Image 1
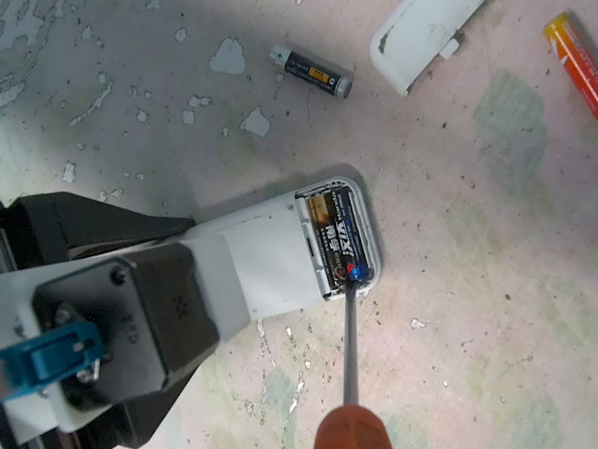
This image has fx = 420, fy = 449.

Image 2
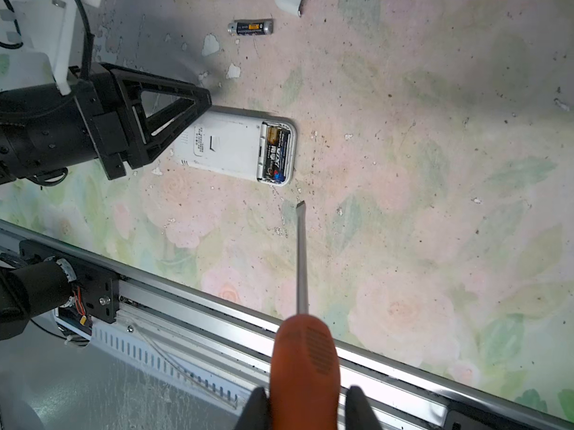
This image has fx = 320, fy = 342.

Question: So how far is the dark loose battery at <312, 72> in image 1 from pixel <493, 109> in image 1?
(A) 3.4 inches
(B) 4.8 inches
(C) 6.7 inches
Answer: (A) 3.4 inches

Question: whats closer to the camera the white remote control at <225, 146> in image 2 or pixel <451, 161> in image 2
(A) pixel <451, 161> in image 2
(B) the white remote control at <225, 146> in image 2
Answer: (A) pixel <451, 161> in image 2

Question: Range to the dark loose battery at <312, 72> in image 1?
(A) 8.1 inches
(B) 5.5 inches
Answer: (A) 8.1 inches

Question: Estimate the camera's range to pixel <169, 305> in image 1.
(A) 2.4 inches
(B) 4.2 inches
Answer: (B) 4.2 inches

